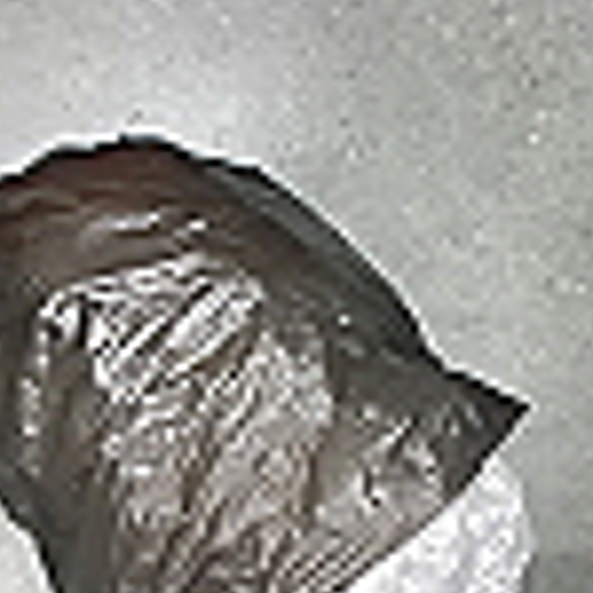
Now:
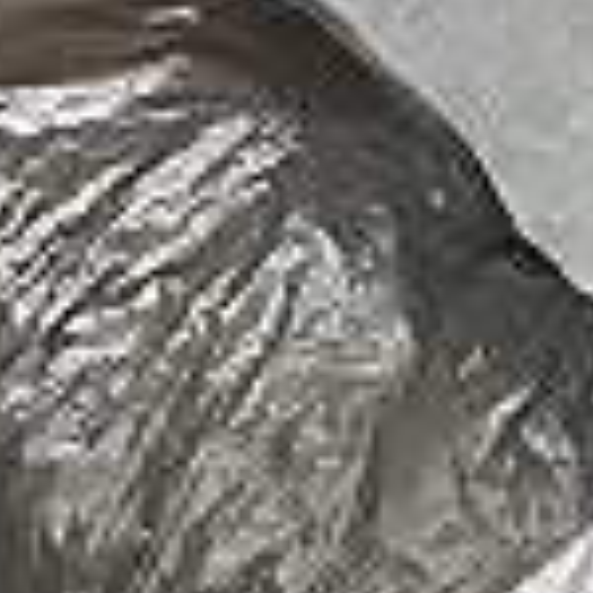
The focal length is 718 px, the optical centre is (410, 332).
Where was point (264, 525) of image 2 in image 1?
[252, 509]
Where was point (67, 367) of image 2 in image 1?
[140, 424]
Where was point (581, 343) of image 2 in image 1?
[439, 398]
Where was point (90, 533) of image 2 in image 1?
[153, 517]
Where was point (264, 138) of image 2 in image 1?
[244, 292]
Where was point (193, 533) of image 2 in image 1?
[212, 515]
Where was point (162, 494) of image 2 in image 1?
[193, 493]
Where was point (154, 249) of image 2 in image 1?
[186, 358]
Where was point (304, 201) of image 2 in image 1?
[268, 326]
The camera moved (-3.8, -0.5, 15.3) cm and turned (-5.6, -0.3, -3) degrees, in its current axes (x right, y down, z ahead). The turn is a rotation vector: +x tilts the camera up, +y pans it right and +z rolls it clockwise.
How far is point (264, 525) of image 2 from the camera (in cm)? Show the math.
Same point in image 1: (252, 509)
Lens distortion: small
Without the rotation = (252, 509) rotated by (5.6, 0.3, 3) degrees = (252, 428)
Parallax in y = 428 - 525 = -97 px
Pixels from centre = 428 - 332 = 96 px
Depth = (focal length * move down - pixels from centre * move ahead) / parallax = (718 * (-0.5) - 96 * 15.3) / (-97) = (-359 - 1468.8) / (-97) = -1827.8 / (-97) = 18.8 cm
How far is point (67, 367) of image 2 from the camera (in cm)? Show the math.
Same point in image 1: (140, 424)
Lens distortion: small
Without the rotation = (140, 424) rotated by (5.6, 0.3, 3) degrees = (144, 339)
Parallax in x = 144 - 67 = 77 px
Pixels from centre = 144 - 410 = -266 px
Depth = (focal length * move right - pixels from centre * move ahead) / parallax = (718 * (-3.8) - (-266) * 15.3) / 77 = (-2728.4 - (-4069.8)) / 77 = 1341.4 / 77 = 17.4 cm
